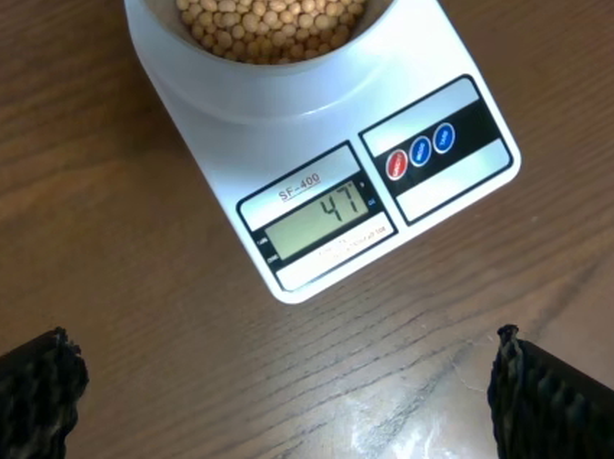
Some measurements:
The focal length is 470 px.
from the fingertips, is the scale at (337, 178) under 40 cm away
A: No
B: Yes
Answer:
B
